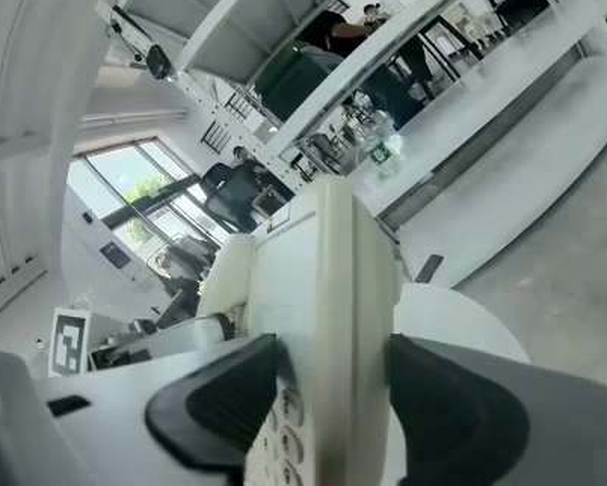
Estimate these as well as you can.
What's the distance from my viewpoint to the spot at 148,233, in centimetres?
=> 417.5 centimetres.
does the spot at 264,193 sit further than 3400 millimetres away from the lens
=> Nope
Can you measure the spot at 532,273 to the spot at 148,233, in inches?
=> That's roughly 210.8 inches.
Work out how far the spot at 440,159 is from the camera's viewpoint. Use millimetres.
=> The spot at 440,159 sits about 602 millimetres away.
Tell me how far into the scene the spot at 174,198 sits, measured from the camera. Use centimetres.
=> 531.6 centimetres from the camera.
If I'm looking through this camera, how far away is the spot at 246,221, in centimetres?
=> Looks like 206.6 centimetres.
